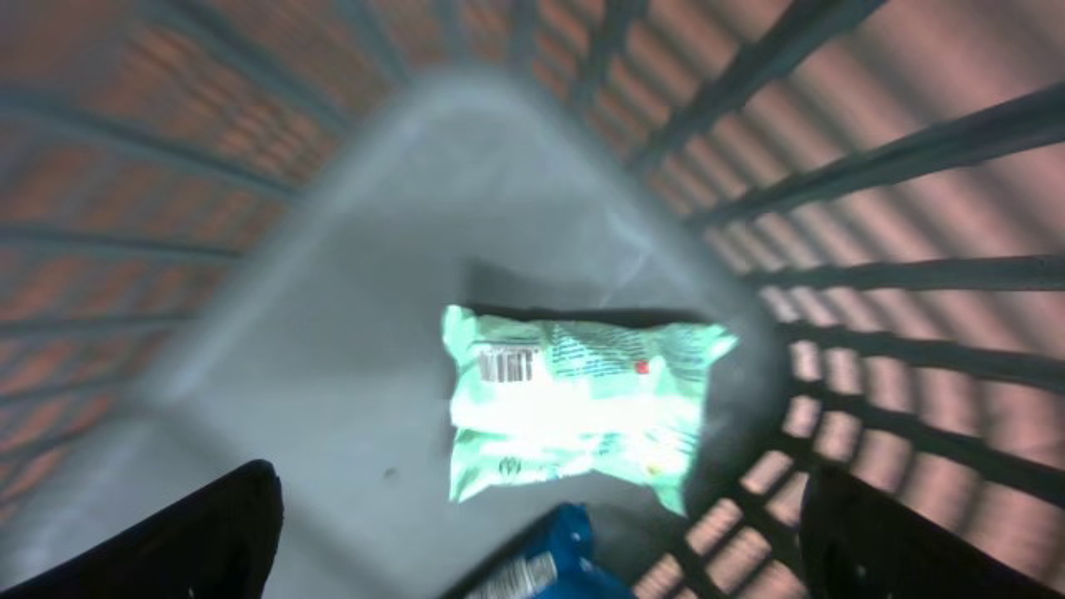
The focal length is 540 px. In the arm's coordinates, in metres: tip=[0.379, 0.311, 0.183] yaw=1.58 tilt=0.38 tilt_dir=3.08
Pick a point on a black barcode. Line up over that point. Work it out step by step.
Black barcode: pixel (505, 363)
Spot straight below the gripper: (522, 358)
Gap right in the picture ≈ -0.008 m
Gap up in the picture ≈ -0.003 m
Picture right, in the arm's axes = (cos(yaw), sin(yaw)) = (cos(1.58), sin(1.58)) = (-0.009, 1.000)
Picture up, in the arm's axes = (-sin(yaw), cos(yaw)) = (-1.000, -0.009)
Move = gap right × picture right + gap up × picture up = -0.008 × (-0.009, 1.000) + (-0.003) × (-1.000, -0.009) = (0.003, -0.008) m
Target = tip + move = (0.379, 0.311) + (0.003, -0.008) = (0.382, 0.303) m
Length of the move = √(0.003² + (-0.008)²) = 0.009 m
Lined up already (within 0.02 m)? 0.009 < 0.02, so yes
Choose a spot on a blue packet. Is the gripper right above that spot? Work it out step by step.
Blue packet: pixel (553, 573)
Spot straight below the gripper: (522, 358)
Gap right in the picture ≈ 0.014 m
Gap up in the picture ≈ -0.099 m
Picture right, in the arm's axes = (cos(yaw), sin(yaw)) = (cos(1.58), sin(1.58)) = (-0.009, 1.000)
Picture up, in the arm's axes = (-sin(yaw), cos(yaw)) = (-1.000, -0.009)
Move = gap right × picture right + gap up × picture up = 0.014 × (-0.009, 1.000) + (-0.099) × (-1.000, -0.009) = (0.099, 0.015) m
Target = tip + move = (0.379, 0.311) + (0.099, 0.015) = (0.478, 0.326) m
Length of the move = √(0.099² + 0.015²) = 0.100 m
Lined up (within 0.02 m)? 0.100 ≥ 0.02, so no
